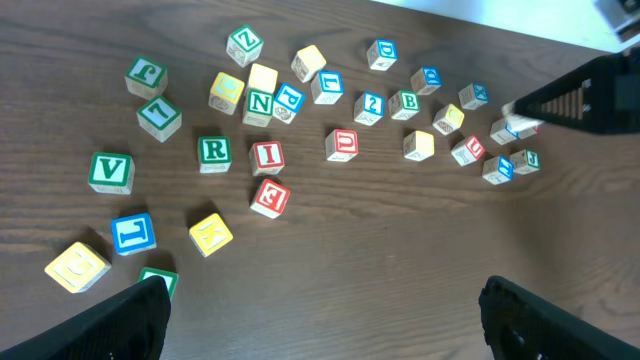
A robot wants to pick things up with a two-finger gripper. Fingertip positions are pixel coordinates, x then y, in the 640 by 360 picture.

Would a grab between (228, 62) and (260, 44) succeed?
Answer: Yes

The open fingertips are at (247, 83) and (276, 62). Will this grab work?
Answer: No

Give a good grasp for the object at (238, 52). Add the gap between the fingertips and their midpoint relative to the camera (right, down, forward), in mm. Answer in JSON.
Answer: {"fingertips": [[212, 58], [259, 32]], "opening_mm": 77, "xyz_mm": [-106, -168, 401]}

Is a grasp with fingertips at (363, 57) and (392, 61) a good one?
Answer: Yes

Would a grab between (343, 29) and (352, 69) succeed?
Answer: No

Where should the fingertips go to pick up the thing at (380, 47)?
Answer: [[363, 42], [387, 78]]

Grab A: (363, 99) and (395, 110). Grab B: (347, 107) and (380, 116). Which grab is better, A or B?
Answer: B

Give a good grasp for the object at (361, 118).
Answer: [[344, 96], [382, 130]]

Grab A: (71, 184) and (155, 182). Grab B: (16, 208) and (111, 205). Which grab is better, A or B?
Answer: A

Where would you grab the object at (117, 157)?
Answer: [[83, 174], [146, 180]]

